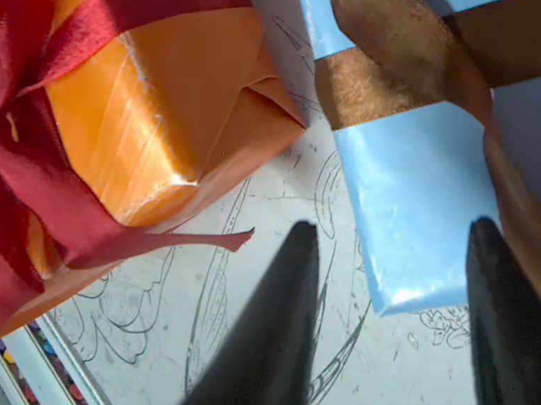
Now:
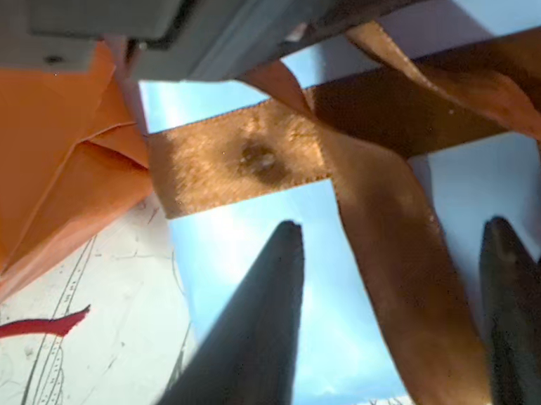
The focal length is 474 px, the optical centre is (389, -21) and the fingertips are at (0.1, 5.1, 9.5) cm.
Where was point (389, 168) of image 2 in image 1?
[531, 79]
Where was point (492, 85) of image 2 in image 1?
out of view
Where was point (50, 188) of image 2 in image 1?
[226, 119]
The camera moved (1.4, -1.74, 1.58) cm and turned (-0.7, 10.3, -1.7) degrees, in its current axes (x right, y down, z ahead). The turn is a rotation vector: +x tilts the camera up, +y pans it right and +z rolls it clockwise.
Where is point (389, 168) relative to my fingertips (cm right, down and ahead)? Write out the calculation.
Same point in image 1: (531, 79)
Lens distortion: small
Corrected for the turn = (531, 79) rotated by (0.7, -10.3, 1.7) degrees = (439, 72)
Shift in y = 72 - 168 = -96 px
Pixels from centre = 72 - (-21) = 93 px
Depth = (focal length * move down - pixels from centre * move ahead) / shift = (474 * (-1.74) - 93 * 1.58) / (-96) = (-824.76 - 146.94) / (-96) = -971.7 / (-96) = 10.1 cm
Right of the camera: about 0.0 cm
Down from the camera: about 3.8 cm
Offset = (right, down, depth) - fingertips = (0.0, 3.8, 10.1) - (0.1, 5.1, 9.5) = (-0.1, -1.3, 0.6) cm
Between the fingers? maybe
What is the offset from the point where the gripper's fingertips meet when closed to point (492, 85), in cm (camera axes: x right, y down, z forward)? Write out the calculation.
Same point in image 1: out of view, so can't triangulate
Estimated depth: about 10.3 cm
Right of the camera: about 2.2 cm
Down from the camera: about 2.1 cm
Offset = (right, down, depth) - fingertips = (2.2, 2.1, 10.3) - (0.1, 5.1, 9.5) = (2.1, -3.0, 0.8) cm
Between the fingers? no
